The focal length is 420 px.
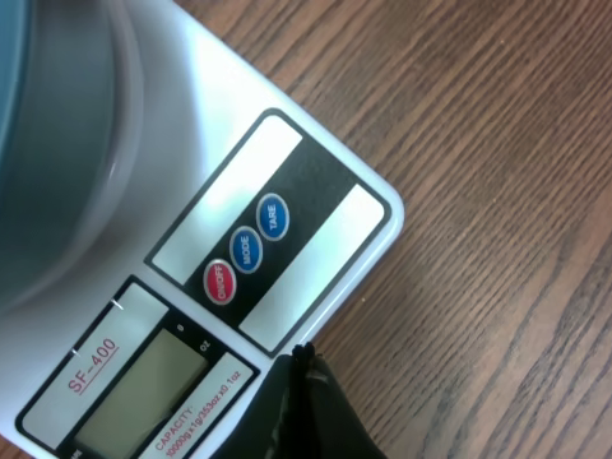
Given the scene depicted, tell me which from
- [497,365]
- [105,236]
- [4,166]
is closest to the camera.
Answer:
[4,166]

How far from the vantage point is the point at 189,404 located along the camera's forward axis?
0.470ft

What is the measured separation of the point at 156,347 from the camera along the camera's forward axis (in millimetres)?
141

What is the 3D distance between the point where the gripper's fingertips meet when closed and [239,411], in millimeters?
63

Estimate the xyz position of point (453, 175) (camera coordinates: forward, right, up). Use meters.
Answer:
(0.156, 0.056, 0.020)

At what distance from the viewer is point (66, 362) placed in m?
0.139

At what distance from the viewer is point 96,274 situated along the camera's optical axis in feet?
0.451

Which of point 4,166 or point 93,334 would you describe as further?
point 93,334

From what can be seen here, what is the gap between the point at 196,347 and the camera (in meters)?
0.142

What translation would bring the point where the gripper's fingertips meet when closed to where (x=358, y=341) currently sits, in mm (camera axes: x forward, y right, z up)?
(63, 21, -9)

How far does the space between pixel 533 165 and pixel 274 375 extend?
13.0 centimetres

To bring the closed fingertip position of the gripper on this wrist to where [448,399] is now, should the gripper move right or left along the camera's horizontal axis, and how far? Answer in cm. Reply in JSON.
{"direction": "right", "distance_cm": 5.5}

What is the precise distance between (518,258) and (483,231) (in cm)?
1.7

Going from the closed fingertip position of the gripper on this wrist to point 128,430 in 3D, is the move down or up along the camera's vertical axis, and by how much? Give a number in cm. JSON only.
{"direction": "down", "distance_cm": 3.6}

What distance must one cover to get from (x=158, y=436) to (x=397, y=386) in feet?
0.291

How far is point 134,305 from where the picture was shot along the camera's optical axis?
13.9cm

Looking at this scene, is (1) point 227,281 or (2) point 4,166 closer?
(2) point 4,166

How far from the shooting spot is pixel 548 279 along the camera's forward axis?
0.157 metres

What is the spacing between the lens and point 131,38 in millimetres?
129

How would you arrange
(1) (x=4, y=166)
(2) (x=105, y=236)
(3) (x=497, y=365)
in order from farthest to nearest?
(3) (x=497, y=365)
(2) (x=105, y=236)
(1) (x=4, y=166)

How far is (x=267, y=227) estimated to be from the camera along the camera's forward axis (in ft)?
0.459

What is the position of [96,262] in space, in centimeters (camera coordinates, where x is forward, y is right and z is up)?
(13.8, -7.0, -1.1)

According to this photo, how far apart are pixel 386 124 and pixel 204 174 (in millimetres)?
70

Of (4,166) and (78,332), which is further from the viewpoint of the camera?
(78,332)

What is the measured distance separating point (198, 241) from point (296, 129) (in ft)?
0.163

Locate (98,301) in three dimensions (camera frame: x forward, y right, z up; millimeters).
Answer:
(138, -69, -24)
